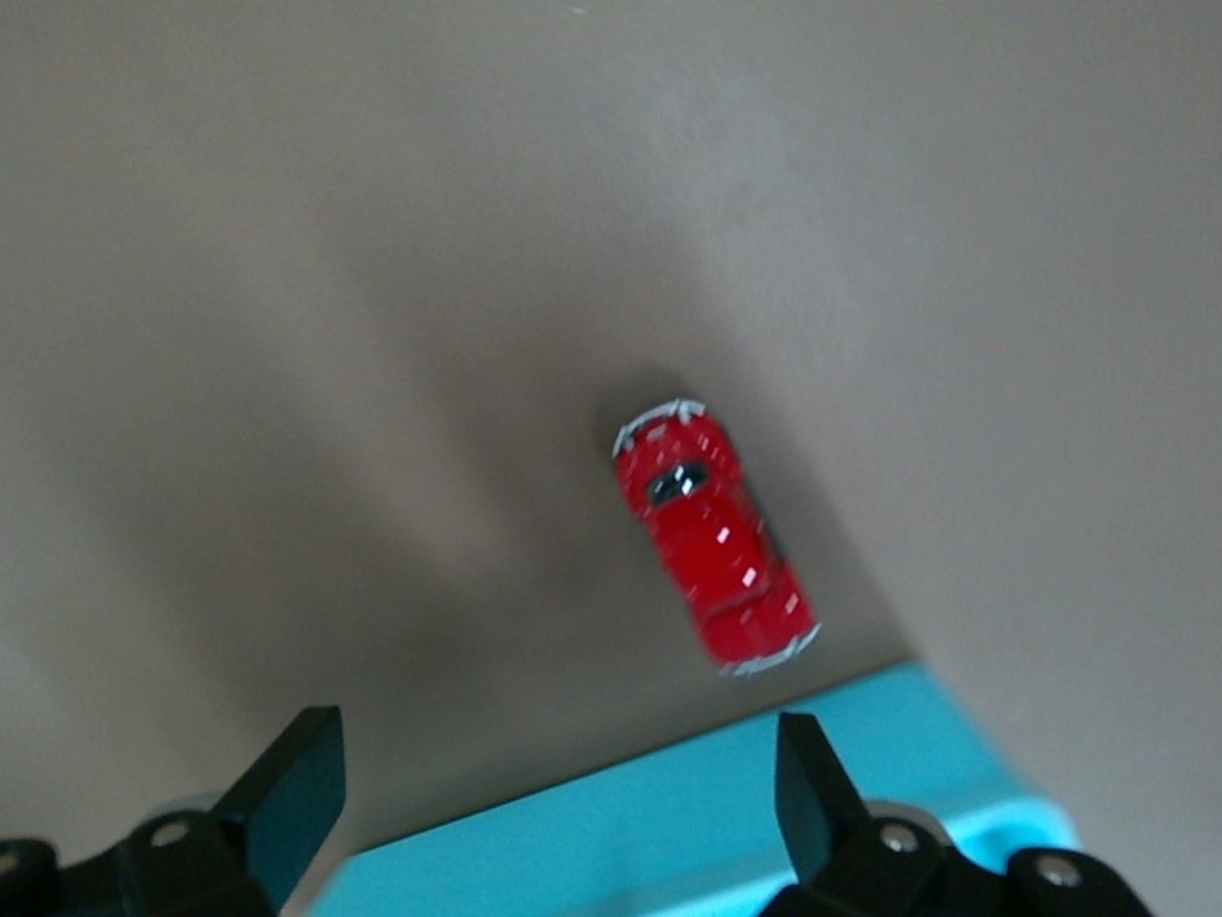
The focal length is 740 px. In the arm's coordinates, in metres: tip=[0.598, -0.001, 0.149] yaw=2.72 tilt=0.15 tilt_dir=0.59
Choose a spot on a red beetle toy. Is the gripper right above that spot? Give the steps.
Red beetle toy: at (684, 488)
Spot straight below the gripper: (615, 515)
Gap right in the picture ~ 0.028 m
Gap up in the picture ~ 0.023 m
Picture right, in the arm's axes = (cos(yaw), sin(yaw)) = (cos(2.72), sin(2.72)) = (-0.912, 0.409)
Picture up, in the arm's axes = (-sin(yaw), cos(yaw)) = (-0.409, -0.912)
Move = gap right * picture right + gap up * picture up = 0.028 * (-0.912, 0.409) + 0.023 * (-0.409, -0.912) = (-0.035, -0.010) m
New position = tip + move = (0.598, -0.001) + (-0.035, -0.010) = (0.563, -0.011) m
Length of the move = sqrt((-0.035)**2 + (-0.010)**2) = 0.036 m
Lined up (within 0.02 m)? 0.036 >= 0.02, so no
